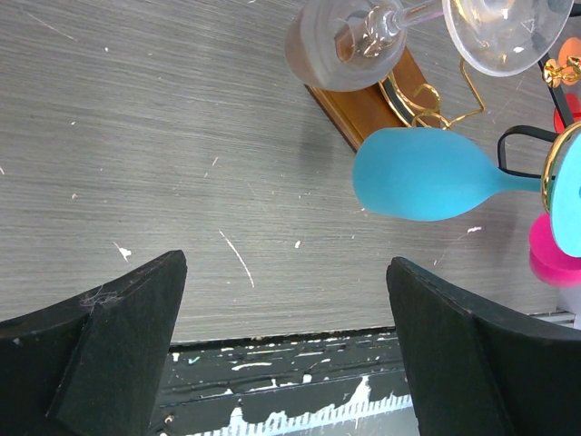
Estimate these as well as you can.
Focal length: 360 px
Who is nearer to the camera, the spot at x=130, y=421 or the spot at x=164, y=355?
A. the spot at x=164, y=355
B. the spot at x=130, y=421
Answer: B
What's the camera's distance to the spot at x=260, y=367?
A. 43 cm
B. 23 cm
Answer: A
What is the depth value of the spot at x=152, y=216?
A. 120 cm
B. 65 cm
C. 36 cm
Answer: C
what's the real distance the spot at x=152, y=216 to the spot at x=164, y=355
A. 65 cm
B. 41 cm
C. 25 cm
Answer: C
